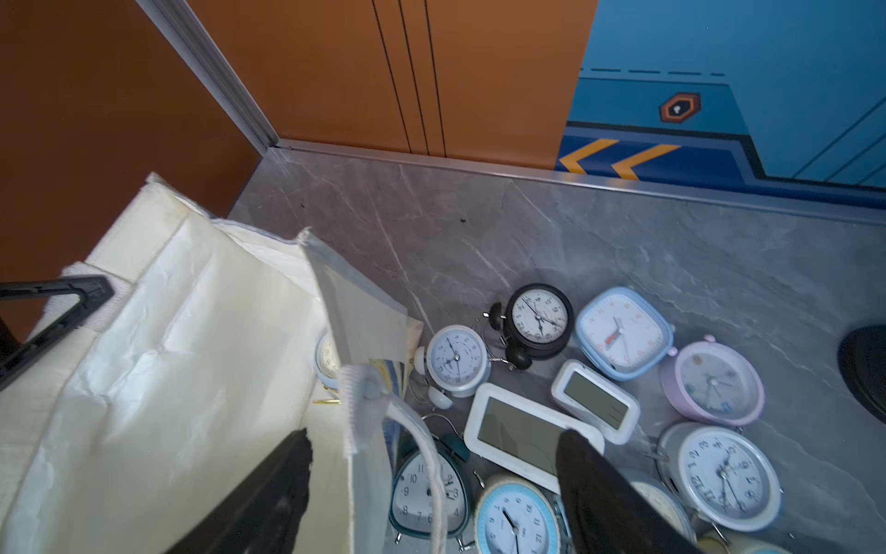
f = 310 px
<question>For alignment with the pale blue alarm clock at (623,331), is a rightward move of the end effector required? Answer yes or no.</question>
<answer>yes</answer>
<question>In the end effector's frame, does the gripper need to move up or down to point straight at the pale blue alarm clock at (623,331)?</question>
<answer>down</answer>
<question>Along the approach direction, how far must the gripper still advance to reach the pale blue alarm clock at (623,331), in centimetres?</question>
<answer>24.7 cm</answer>
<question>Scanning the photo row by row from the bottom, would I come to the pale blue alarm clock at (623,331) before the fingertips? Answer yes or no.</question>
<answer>no</answer>
